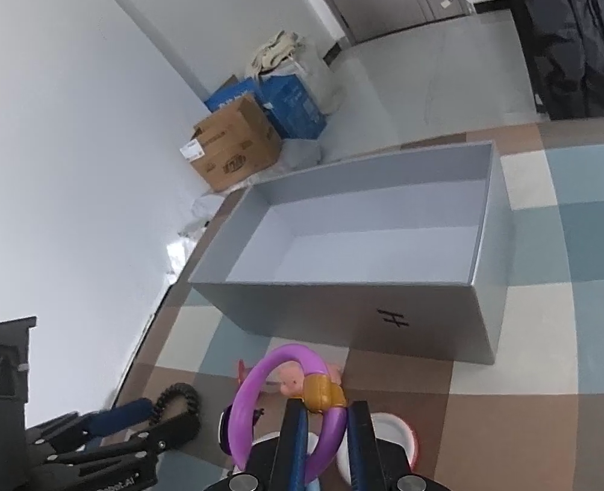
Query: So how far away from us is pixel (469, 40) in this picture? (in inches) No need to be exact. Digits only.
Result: 61
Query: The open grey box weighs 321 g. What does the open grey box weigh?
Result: The open grey box weighs 321 g.
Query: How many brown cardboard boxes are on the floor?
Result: There is one brown cardboard box on the floor.
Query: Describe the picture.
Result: A robot gripper holds a purple and orange ring near an open grey box on a checked tablecloth, with cardboard and blue boxes on the floor behind.
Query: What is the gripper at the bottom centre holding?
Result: It is holding a purple ring with an orange section.
